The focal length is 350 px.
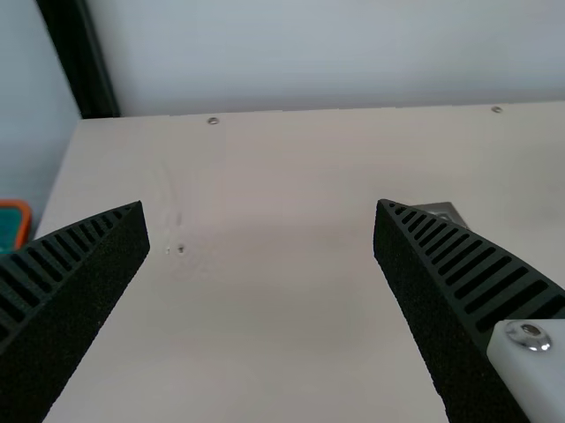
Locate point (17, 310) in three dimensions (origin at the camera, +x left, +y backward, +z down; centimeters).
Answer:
(5.8, -7.4, 2.3)

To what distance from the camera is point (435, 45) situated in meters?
0.524

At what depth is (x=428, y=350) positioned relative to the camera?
0.089 m

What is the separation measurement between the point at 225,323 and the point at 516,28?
0.611m

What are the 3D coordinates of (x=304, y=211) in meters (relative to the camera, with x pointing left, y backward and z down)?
(-0.023, -0.363, 0.005)

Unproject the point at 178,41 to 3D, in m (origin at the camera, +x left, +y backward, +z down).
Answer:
(0.133, -0.437, -0.210)

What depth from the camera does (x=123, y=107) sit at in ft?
1.565

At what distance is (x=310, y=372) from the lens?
0.253 m

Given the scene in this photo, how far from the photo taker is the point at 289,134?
45.4cm

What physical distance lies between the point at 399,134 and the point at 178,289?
0.359 meters

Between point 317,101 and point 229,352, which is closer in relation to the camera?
point 229,352

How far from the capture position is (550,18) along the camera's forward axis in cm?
53.1

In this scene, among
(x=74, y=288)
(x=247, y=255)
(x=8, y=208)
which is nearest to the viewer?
(x=74, y=288)

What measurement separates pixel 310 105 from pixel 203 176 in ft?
0.800

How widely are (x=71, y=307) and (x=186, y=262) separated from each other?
0.737 ft

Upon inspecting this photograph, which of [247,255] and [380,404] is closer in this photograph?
[380,404]

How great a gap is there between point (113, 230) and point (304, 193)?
0.935 ft

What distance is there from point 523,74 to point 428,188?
374mm

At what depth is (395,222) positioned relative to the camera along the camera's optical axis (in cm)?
10.8

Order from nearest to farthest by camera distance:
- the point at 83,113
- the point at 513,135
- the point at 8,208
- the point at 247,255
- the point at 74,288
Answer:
1. the point at 74,288
2. the point at 247,255
3. the point at 8,208
4. the point at 83,113
5. the point at 513,135

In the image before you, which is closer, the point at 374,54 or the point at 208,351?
the point at 208,351

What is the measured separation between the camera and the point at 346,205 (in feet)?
1.227

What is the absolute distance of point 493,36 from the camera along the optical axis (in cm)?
53.3
